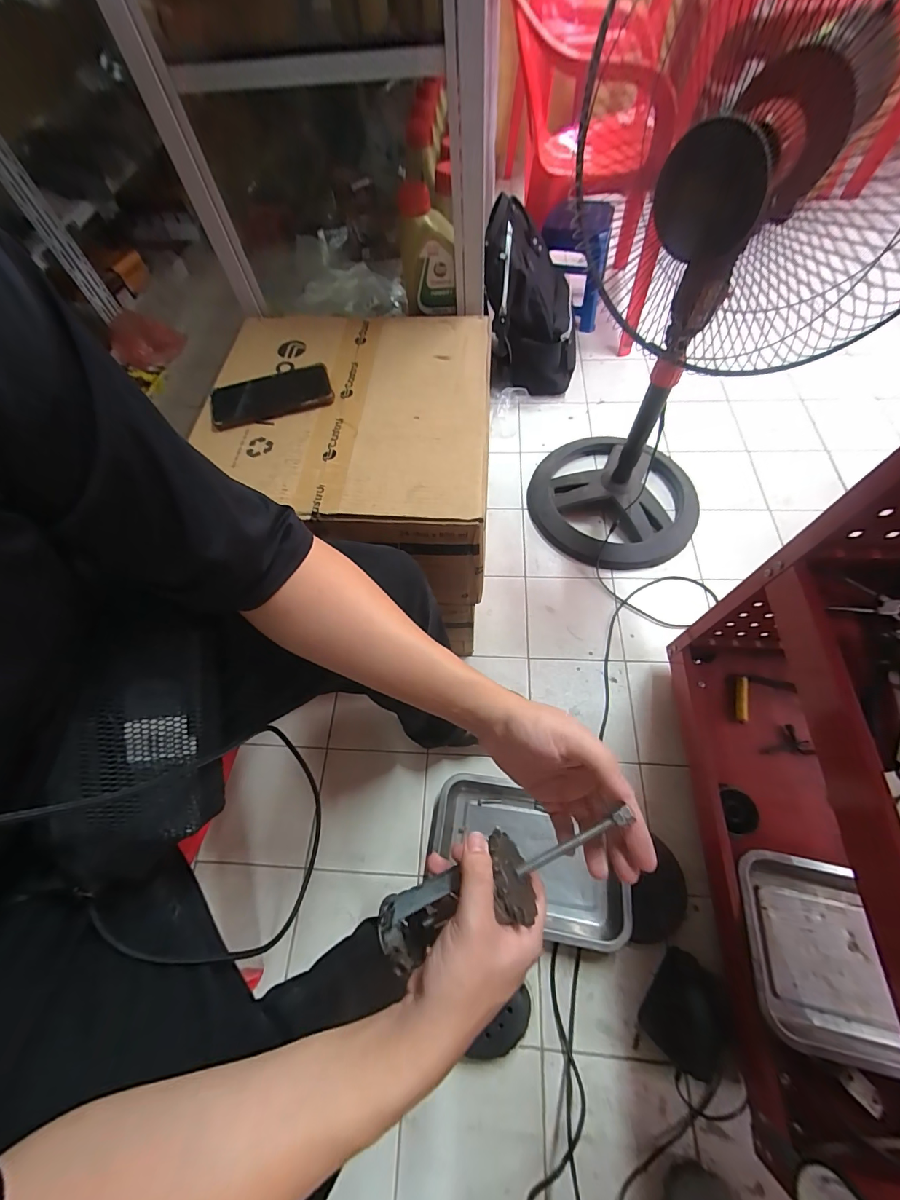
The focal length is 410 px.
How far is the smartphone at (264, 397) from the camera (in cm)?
56.7
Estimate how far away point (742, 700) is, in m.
0.73
